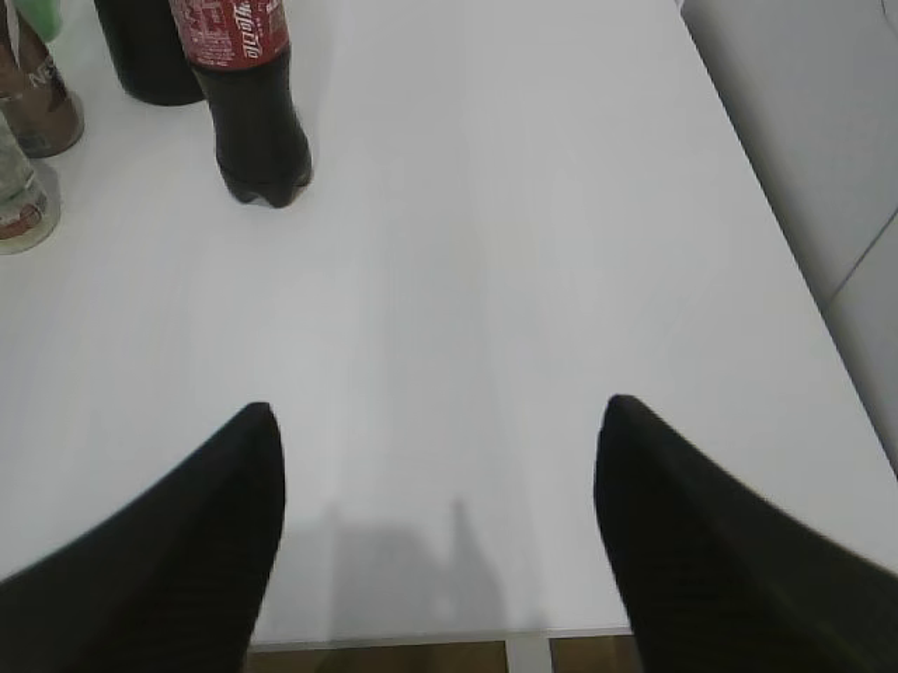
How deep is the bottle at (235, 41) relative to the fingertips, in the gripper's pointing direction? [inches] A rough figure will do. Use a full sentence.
Looking down the gripper's axis, the fingertips are behind the bottle at (235, 41) by 12 inches.

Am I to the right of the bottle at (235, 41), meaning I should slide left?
yes

